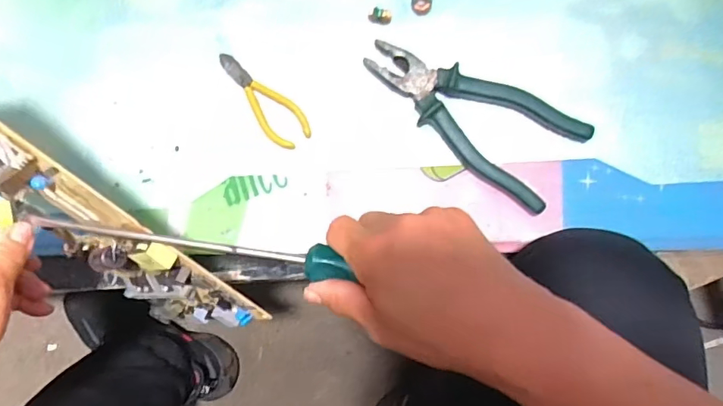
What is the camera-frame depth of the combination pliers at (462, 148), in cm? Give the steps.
Opposite edges: (364, 58), (593, 132)
True size parallel to the image plane ~ 20.5 cm
Apparent size = sqrt((593 - 364)**2 + (132 - 58)**2) = 241 px
Focal length ~ 490 px
Depth = focal length * true size / apparent size = 490 * 20.5 / 241 = 41.7 cm
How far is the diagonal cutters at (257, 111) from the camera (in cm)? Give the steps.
Opposite edges: (222, 53), (292, 149)
True size parallel to the image plane ~ 10.7 cm
Apparent size = sqrt((292 - 222)**2 + (149 - 53)**2) = 119 px
Depth = focal length * true size / apparent size = 490 * 10.7 / 119 = 44.1 cm
